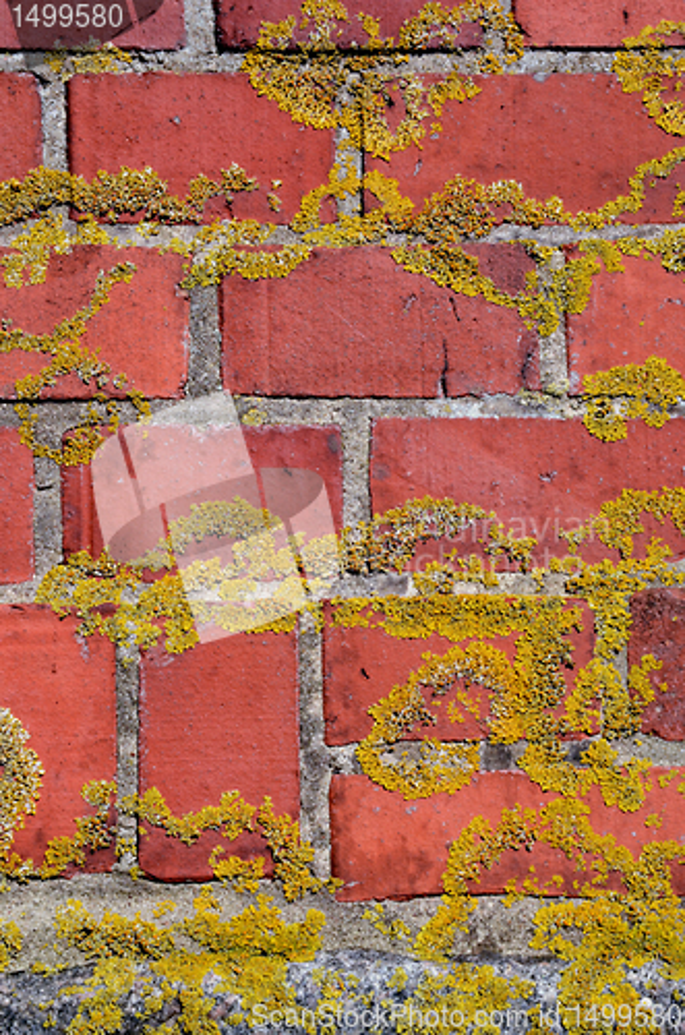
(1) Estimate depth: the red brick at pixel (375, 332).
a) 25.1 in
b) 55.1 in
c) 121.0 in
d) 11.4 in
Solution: a) 25.1 in
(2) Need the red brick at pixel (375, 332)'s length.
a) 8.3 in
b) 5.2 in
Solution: a) 8.3 in
